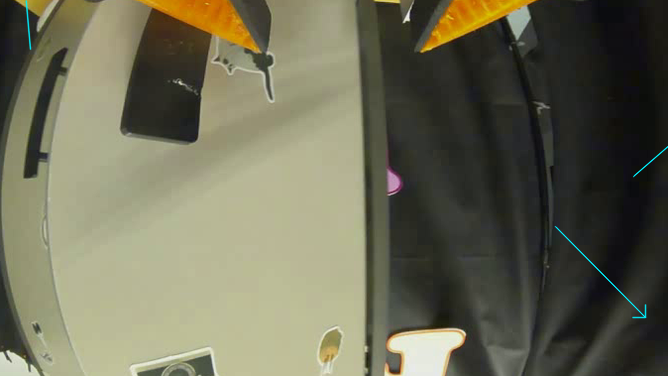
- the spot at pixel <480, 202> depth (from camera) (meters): 0.645
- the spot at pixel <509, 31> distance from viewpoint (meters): 0.626
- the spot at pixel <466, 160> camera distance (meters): 0.659
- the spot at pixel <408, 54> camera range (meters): 0.690
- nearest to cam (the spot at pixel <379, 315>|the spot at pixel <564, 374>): spot at pixel <379, 315>
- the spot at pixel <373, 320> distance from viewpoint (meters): 0.283
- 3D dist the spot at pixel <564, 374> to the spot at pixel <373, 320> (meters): 0.590
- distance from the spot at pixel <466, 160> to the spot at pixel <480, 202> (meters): 0.112
